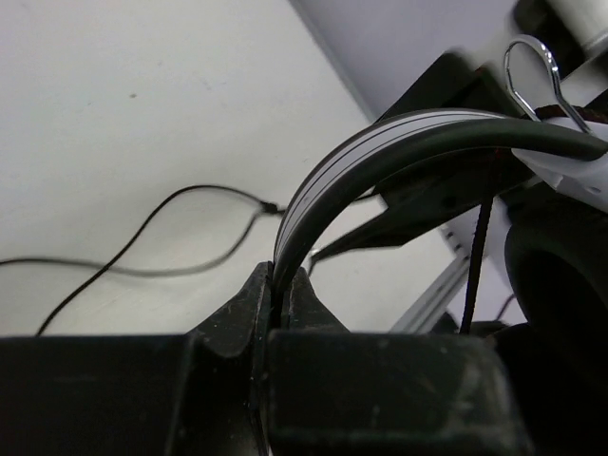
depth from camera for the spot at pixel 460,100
~19.9 centimetres
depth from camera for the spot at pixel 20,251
~37.9 centimetres
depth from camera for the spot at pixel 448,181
~19.9 centimetres
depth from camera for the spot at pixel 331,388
~3.1 centimetres
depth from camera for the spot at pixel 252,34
~66.0 centimetres
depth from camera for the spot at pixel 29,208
~39.5 centimetres
